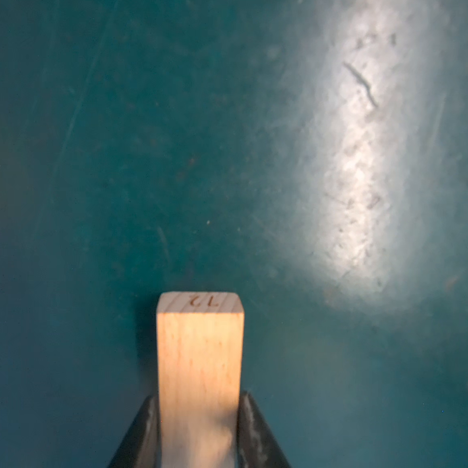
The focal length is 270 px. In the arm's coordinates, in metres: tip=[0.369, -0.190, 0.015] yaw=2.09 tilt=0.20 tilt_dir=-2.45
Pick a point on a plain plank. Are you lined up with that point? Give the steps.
Plain plank: at (199, 349)
Going straight down, the gripper lands at: (193, 408)
Error right in the image ≈ 0.002 m
Error up in the image ≈ 0.028 m
Image right, in the arm's axes = (cos(yaw), sin(yaw)) = (cos(2.09), sin(2.09)) = (-0.496, 0.868)
Image up, in the arm's axes = (-sin(yaw), cos(yaw)) = (-0.868, -0.496)
Move = error right * image right + error up * image up = 0.002 * (-0.496, 0.868) + 0.028 * (-0.868, -0.496) = (-0.025, -0.012) m
Target = tip + move = (0.369, -0.190) + (-0.025, -0.012) = (0.344, -0.202) m
Distance to move = sqrt((-0.025)^2 + (-0.012)^2) = 0.028 m
Lined up (within 0.02 m)? 0.028 >= 0.02, so no
